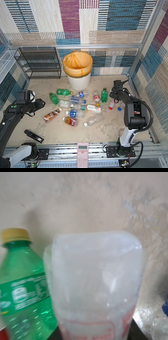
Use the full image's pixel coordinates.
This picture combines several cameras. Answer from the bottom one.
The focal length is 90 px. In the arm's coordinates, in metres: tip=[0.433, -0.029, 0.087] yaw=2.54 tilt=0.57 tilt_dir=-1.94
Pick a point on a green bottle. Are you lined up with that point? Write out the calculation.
Green bottle: pixel (23, 281)
Where the gripper would land: (102, 292)
Error right in the image ≈ -0.082 m
Error up in the image ≈ 0.024 m
Image right, in the arm's axes = (cos(yaw), sin(yaw)) = (cos(2.54), sin(2.54)) = (-0.824, 0.566)
Image up, in the arm's axes = (-sin(yaw), cos(yaw)) = (-0.566, -0.824)
Move = error right · image right + error up · image up = -0.082 · (-0.824, 0.566) + 0.024 · (-0.566, -0.824) = (0.054, -0.066) m
Target = tip + move = (0.433, -0.029) + (0.054, -0.066) = (0.487, -0.095) m
Length of the move = √(0.054² + (-0.066)²) = 0.085 m
Lined up (within 0.02 m)? 0.085 ≥ 0.02, so no
